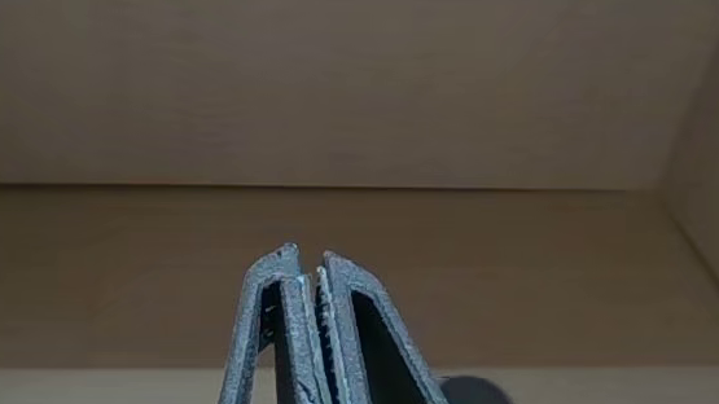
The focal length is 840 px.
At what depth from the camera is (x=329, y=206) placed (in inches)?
50.55

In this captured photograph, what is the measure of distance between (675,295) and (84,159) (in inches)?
34.11

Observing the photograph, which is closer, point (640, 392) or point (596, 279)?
point (640, 392)

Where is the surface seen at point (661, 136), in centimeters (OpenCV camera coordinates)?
(45.0, -9.4, 135.5)

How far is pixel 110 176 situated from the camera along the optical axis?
1.254 meters

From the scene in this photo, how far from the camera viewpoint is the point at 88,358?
0.974 meters

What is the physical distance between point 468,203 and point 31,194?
67.0cm

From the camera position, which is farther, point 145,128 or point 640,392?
point 145,128

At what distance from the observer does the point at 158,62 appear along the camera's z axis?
1.170 metres

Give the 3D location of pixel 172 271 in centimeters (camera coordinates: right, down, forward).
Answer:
(-25.7, 9.4, 112.0)

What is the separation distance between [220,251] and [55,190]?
29.2 cm

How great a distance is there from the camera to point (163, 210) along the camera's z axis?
1.233 m

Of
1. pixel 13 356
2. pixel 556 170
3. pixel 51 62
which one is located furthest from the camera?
pixel 556 170

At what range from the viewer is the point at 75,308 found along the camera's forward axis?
40.94 inches

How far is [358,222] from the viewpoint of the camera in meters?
1.260

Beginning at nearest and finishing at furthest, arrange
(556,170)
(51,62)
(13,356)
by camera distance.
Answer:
(13,356)
(51,62)
(556,170)

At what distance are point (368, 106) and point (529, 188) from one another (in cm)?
30.3

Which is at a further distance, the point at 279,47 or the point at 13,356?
the point at 279,47

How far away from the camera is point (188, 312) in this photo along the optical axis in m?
1.061

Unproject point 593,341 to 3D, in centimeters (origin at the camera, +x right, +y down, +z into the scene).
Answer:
(29.7, 18.1, 110.4)

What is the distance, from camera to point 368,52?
1.211 m

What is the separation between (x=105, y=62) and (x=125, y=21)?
0.067 metres

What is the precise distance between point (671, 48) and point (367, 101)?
0.431 meters
